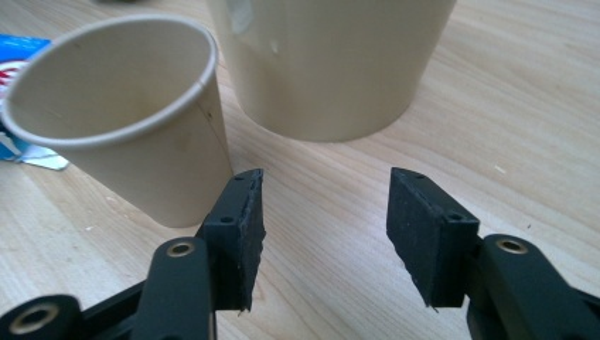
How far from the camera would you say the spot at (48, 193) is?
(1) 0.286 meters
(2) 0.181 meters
2
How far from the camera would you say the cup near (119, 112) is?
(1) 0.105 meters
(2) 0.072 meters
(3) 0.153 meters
3
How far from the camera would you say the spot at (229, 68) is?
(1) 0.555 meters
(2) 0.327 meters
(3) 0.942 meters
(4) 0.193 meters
4
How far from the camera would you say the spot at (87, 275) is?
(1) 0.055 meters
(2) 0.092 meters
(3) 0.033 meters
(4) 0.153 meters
4
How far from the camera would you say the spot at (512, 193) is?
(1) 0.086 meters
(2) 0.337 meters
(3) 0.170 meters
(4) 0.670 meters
3
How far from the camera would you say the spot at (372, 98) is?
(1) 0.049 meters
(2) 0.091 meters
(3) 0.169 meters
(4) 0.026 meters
3
